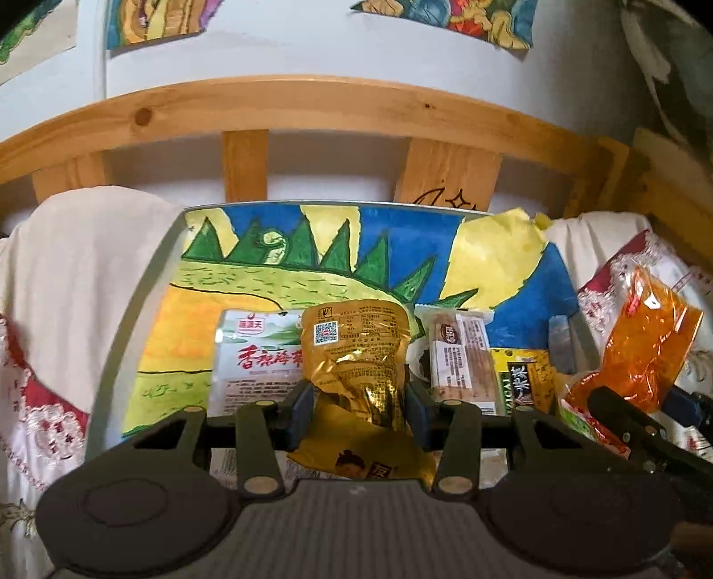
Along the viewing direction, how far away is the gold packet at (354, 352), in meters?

0.165

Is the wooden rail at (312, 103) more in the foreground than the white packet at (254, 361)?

No.

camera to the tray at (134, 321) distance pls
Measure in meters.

0.215

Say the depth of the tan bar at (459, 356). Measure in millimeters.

192

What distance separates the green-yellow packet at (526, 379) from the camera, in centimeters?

20.9

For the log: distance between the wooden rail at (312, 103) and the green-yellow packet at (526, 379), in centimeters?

29.5

